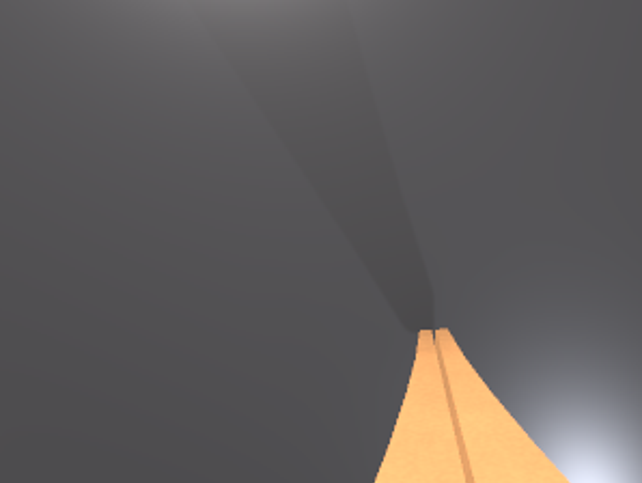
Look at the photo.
From the lens, the surface at (160, 367) is about 12.2 centimetres away.
The offset in depth of the surface at (115, 436) relative to the surface at (74, 177) is 2.1 centimetres.
A string stretched from the surface at (74, 177) to the surface at (54, 361) would measure 5.2 centimetres.
From the viewpoint of this photo, the surface at (54, 361) is 12.8 centimetres away.
From the lens, the surface at (35, 212) is about 11.6 centimetres away.
